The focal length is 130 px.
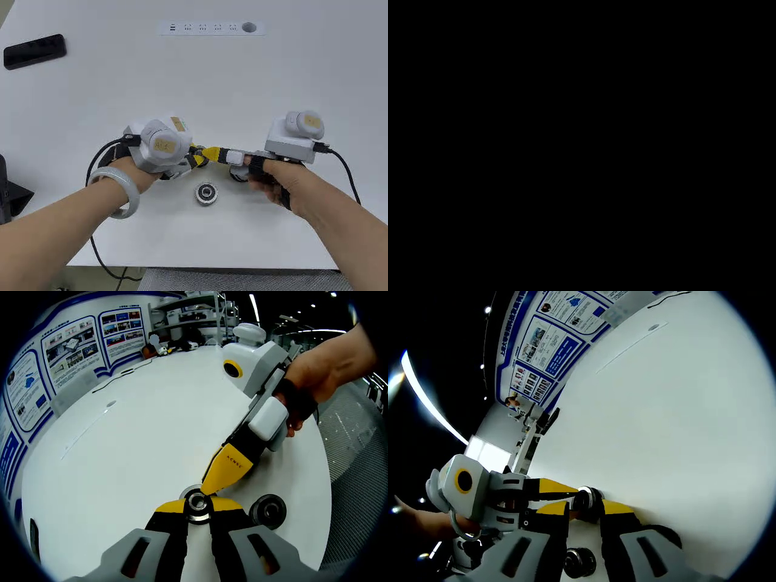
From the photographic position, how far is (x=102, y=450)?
0.209m

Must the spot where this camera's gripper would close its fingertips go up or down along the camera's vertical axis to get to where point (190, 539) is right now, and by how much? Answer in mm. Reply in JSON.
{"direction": "down", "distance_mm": 48}

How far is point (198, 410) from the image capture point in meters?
0.263

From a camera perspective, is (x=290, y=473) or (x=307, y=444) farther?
(x=307, y=444)

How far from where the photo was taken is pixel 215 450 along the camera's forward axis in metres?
0.188

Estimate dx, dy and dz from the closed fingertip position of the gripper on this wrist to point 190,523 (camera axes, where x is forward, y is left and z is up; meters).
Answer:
(0.005, 0.011, -0.034)

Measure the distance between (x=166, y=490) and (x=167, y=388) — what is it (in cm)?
31.1

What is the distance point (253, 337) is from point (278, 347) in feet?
0.098

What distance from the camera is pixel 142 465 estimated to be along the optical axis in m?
0.181

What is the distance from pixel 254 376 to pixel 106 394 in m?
0.575

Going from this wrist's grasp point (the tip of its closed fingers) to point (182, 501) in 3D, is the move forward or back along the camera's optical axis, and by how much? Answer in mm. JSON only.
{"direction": "back", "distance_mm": 18}

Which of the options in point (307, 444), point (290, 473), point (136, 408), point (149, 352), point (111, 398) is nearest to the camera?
point (290, 473)

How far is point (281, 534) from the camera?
0.303 feet

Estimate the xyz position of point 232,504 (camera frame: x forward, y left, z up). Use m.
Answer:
(0.088, -0.027, -0.050)

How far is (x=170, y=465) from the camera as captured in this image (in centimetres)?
17.7

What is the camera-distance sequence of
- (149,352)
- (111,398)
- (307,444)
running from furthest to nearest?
(149,352), (111,398), (307,444)

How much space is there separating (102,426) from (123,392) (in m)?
0.217

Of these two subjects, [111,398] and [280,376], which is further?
[111,398]

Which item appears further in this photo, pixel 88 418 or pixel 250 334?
pixel 88 418

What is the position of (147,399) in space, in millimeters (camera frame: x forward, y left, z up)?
(328, 138, 111)

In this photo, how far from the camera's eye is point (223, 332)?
1.957m

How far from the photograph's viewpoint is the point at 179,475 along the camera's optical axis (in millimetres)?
166

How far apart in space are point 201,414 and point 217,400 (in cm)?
6.5

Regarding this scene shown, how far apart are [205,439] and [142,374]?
1.875 ft

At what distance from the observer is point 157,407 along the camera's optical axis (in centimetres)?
29.0

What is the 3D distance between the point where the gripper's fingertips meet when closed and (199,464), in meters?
0.064

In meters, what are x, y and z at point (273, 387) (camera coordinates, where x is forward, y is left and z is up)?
(0.093, -0.068, 0.047)
